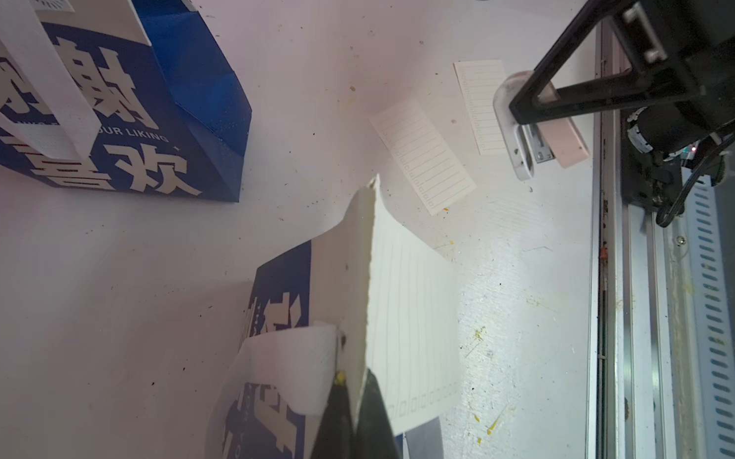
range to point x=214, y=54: 26.0 cm
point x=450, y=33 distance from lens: 46.7 cm
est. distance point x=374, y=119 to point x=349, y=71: 7.6 cm
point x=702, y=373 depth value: 37.4 cm
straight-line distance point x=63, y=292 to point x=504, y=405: 44.1 cm
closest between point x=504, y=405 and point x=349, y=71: Point x=504, y=405
